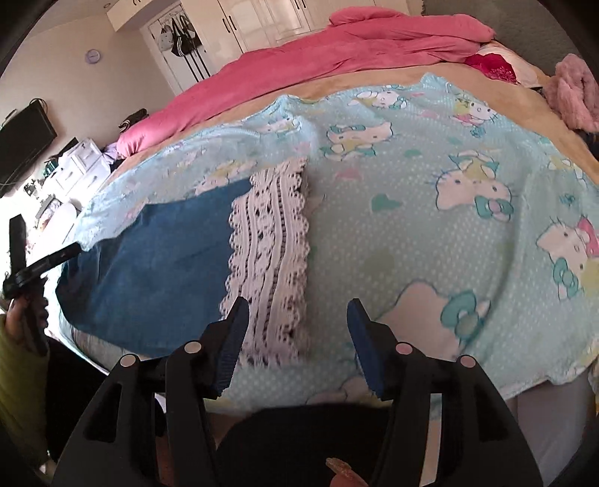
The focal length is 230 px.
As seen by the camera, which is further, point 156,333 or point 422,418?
point 156,333

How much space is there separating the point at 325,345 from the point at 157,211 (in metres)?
0.324

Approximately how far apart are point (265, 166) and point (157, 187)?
0.296m

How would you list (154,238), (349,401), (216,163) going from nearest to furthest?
(349,401) < (154,238) < (216,163)

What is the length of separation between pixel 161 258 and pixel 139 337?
9.5 centimetres

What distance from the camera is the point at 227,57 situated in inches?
74.60

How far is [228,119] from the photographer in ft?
1.865

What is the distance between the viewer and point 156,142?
0.756m

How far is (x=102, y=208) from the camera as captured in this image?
1.754 ft

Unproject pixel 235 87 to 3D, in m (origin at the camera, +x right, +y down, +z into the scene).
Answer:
(-0.216, -0.554, 0.641)

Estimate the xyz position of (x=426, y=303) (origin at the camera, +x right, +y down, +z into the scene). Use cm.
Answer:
(8.3, 3.6, 12.8)

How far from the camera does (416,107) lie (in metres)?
0.296

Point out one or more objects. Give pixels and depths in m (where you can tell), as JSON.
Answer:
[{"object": "fluffy pink garment", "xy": [577, 89]}, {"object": "pants", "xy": [168, 270], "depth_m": 0.217}, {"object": "lace hem", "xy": [270, 255]}]

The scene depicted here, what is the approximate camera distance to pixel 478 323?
0.106 m

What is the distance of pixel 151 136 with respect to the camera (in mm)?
736

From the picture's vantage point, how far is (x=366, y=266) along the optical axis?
155mm

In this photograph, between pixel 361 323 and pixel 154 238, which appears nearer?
pixel 361 323

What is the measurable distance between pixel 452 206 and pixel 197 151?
50.7 cm
